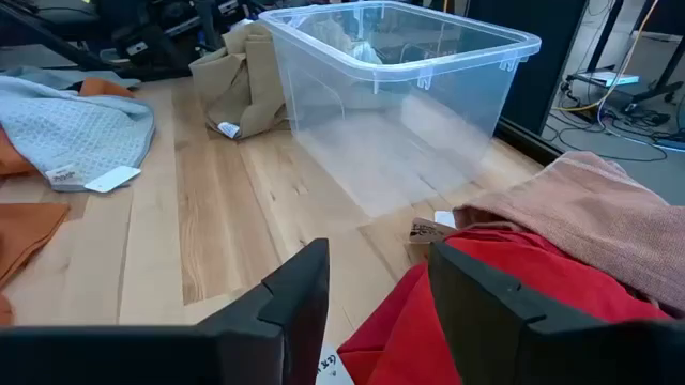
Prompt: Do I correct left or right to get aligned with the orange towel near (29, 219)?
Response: left

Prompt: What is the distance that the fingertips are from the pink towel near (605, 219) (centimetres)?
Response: 19.5 cm

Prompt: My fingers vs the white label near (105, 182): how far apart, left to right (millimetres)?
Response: left 274 mm

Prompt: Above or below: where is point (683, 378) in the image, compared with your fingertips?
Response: below

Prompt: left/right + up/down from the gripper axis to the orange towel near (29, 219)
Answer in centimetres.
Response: left 30.7 cm, then down 8.0 cm

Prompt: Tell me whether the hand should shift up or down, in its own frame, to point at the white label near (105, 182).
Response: down

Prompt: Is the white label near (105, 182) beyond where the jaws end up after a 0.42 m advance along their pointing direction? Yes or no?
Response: no

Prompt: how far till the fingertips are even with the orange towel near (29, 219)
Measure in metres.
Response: 0.196 m

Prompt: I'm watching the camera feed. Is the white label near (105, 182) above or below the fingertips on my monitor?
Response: above

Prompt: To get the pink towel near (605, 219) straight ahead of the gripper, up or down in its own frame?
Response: down

